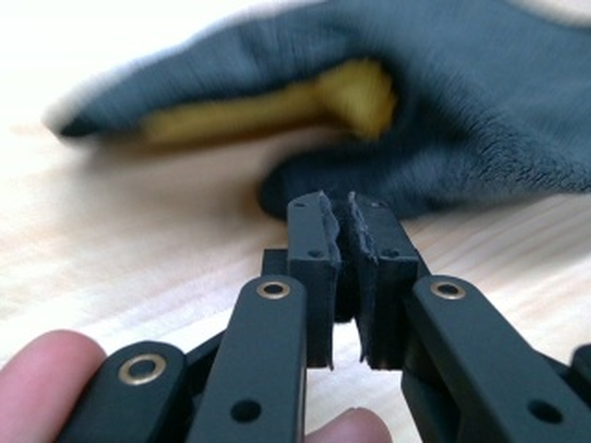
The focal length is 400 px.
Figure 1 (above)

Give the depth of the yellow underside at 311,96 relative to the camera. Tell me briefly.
Somewhere near 16.4cm.
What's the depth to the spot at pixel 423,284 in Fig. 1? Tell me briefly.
About 7.3cm from the camera.
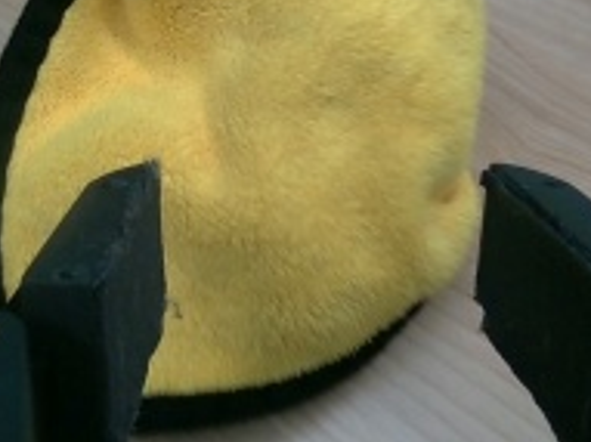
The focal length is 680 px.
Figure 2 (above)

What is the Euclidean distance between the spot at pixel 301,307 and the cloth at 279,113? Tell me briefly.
Best guess: 4.9cm.
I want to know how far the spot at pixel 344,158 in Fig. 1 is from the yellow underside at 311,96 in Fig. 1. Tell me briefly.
About 2.9cm, straight-line.
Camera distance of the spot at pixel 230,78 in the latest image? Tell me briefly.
Close to 17.0cm.
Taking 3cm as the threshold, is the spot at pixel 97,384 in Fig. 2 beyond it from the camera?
Yes.
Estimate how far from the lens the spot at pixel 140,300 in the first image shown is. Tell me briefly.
Around 13.4cm.
